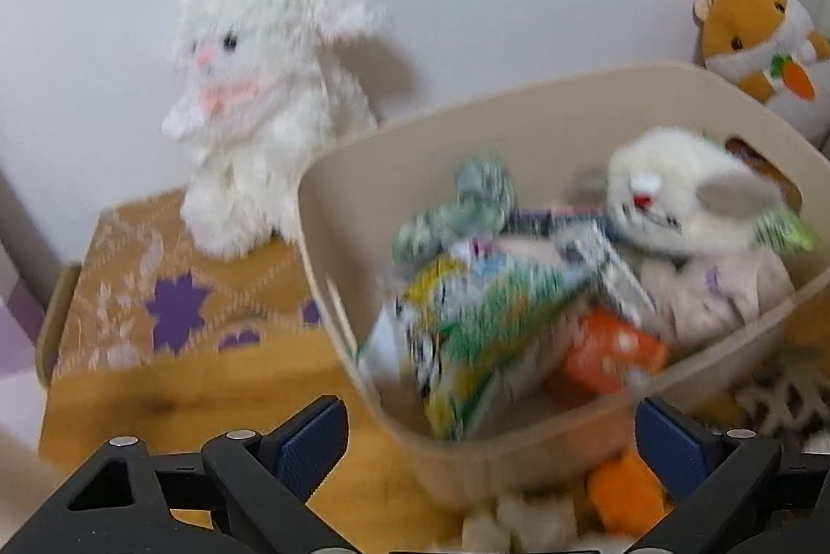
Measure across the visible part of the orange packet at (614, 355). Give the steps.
Real size: about 4.3 cm
Opposite edges: (592, 392), (633, 325)
Size in the image = sqrt((633 - 592)^2 + (392 - 325)^2) = 79 px
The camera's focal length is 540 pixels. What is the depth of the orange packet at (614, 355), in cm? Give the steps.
Distance = focal length * real size / size in the image = 540 * 4.3 / 79 = 29.4 cm
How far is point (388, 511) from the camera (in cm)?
28.2
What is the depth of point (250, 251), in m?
0.41
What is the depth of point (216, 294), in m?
0.38
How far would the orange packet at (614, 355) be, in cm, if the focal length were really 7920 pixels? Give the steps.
Distance = focal length * real size / size in the image = 7920 * 4.3 / 79 = 431.1 cm
